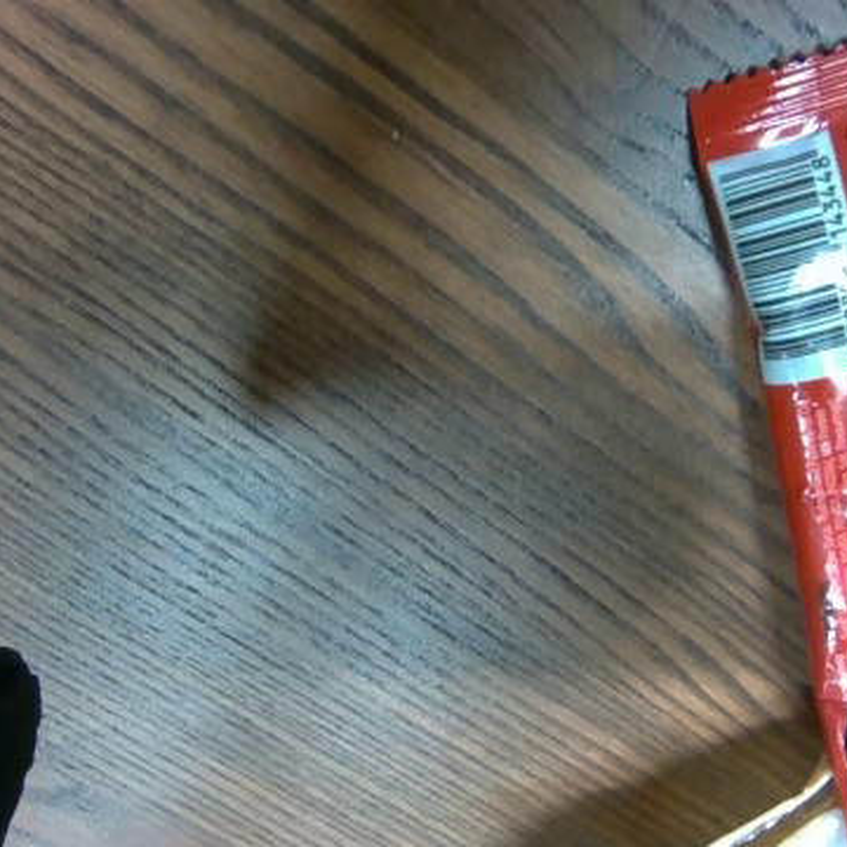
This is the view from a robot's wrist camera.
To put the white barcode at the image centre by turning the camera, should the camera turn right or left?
right
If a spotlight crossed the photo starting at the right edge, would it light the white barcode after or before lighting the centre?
before
